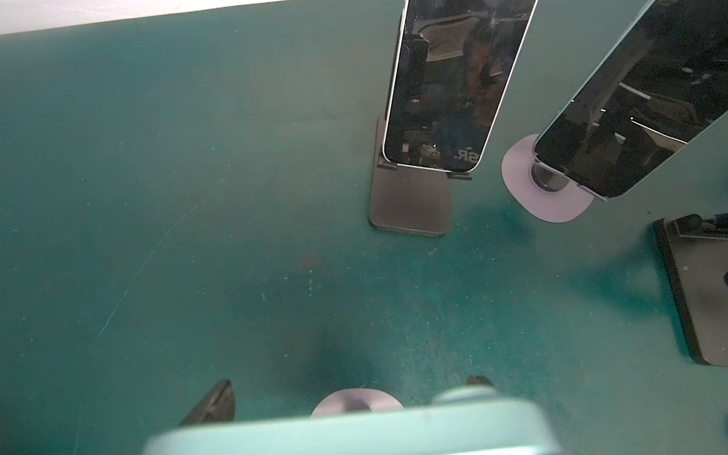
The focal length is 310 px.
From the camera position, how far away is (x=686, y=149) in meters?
0.326

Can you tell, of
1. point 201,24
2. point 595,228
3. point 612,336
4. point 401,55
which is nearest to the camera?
point 401,55

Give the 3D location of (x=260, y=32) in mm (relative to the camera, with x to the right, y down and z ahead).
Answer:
(-118, -206, 338)

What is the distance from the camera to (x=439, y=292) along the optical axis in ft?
0.853

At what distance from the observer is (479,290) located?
10.36 inches

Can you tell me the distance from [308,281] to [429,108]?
154mm

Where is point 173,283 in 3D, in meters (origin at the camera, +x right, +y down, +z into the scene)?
(-0.158, 0.043, 0.245)

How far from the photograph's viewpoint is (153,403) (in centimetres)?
21.7

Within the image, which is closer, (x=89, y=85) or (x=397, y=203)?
(x=397, y=203)

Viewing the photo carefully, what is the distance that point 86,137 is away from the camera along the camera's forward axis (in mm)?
281

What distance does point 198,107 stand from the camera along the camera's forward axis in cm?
30.1

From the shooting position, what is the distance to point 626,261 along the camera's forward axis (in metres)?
0.282

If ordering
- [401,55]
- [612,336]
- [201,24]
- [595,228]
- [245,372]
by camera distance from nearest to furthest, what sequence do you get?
[401,55], [245,372], [612,336], [595,228], [201,24]

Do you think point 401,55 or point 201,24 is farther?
point 201,24

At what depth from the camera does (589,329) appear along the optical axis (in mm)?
260

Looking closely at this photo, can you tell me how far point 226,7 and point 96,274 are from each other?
30.3cm

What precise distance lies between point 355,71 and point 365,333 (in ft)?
0.822

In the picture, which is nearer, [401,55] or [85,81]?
[401,55]

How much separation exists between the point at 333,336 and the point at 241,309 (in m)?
0.077

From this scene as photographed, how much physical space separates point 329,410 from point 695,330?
29.1 cm

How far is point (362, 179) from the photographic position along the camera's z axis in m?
0.287

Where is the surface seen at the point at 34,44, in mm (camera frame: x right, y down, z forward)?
(-363, -187, 312)

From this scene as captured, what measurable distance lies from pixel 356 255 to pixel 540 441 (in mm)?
213
